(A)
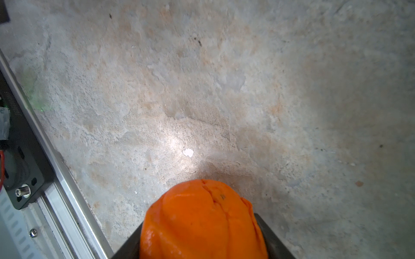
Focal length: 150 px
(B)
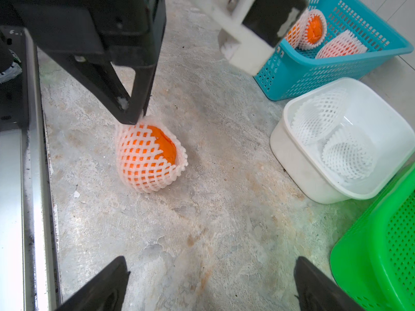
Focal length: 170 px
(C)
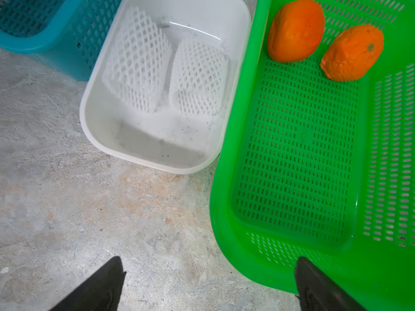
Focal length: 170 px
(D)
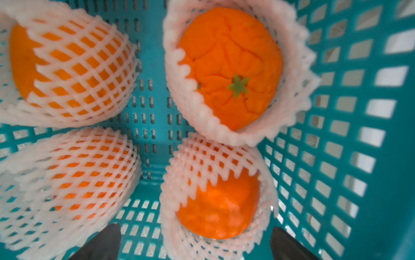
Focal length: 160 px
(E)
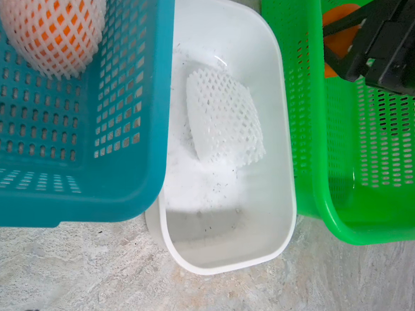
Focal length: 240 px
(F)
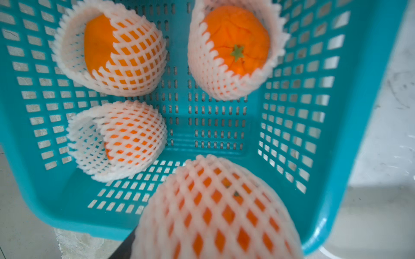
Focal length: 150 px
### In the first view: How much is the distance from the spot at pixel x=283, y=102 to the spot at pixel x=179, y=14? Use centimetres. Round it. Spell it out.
eleven centimetres

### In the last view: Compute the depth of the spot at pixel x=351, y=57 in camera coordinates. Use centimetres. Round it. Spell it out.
eight centimetres

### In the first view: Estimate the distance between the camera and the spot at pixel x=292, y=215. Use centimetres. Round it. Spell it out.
eleven centimetres

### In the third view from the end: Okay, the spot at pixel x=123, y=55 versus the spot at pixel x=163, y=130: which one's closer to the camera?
the spot at pixel x=123, y=55

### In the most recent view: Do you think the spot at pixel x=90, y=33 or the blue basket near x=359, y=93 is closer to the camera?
the blue basket near x=359, y=93

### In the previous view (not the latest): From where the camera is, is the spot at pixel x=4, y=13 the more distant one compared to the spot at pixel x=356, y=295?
nope

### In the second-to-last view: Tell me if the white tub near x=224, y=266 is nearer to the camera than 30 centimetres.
yep

